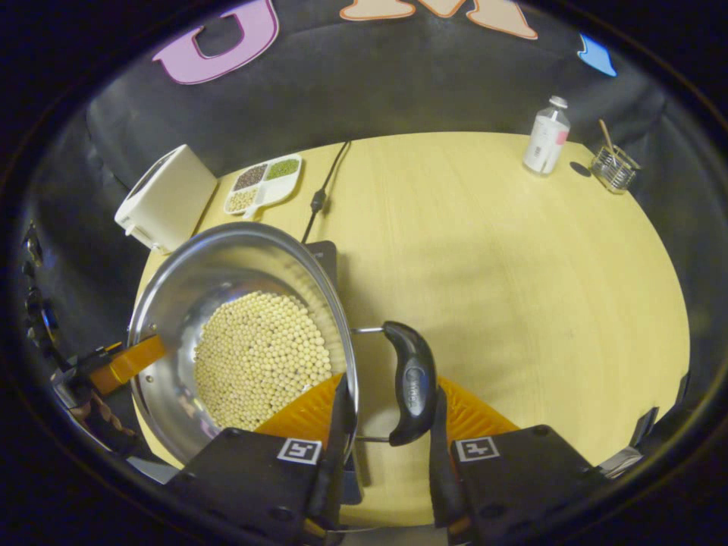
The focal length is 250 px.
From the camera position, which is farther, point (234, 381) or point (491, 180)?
point (491, 180)

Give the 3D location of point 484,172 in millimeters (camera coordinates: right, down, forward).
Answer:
(210, -207, 364)

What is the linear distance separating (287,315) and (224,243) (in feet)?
0.323

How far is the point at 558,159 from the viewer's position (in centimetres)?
36.1

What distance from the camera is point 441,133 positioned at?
17.53 inches

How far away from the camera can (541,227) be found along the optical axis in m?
0.292

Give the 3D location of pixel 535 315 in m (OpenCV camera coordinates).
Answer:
(0.207, 0.058, 0.239)

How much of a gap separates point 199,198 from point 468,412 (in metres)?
0.561

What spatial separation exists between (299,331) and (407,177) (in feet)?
1.074

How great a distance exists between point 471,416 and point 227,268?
24.1 centimetres

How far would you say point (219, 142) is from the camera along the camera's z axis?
36.5 cm

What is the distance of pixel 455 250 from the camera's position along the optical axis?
0.989 ft

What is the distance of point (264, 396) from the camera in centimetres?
19.2

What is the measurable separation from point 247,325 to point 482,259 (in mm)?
293

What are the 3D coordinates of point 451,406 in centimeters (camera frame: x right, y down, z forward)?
(4.1, 7.4, 9.7)

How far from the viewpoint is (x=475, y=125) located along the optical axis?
0.420 meters

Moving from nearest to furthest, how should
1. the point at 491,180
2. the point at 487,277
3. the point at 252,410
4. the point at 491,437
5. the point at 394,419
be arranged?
1. the point at 491,437
2. the point at 252,410
3. the point at 394,419
4. the point at 487,277
5. the point at 491,180

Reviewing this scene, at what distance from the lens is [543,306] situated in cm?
24.1

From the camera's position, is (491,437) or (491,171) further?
(491,171)

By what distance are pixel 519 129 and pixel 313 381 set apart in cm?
69.2

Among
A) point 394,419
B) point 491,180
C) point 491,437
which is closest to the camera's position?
point 491,437

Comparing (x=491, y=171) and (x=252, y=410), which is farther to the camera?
(x=491, y=171)

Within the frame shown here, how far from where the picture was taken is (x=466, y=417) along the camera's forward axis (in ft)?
0.275
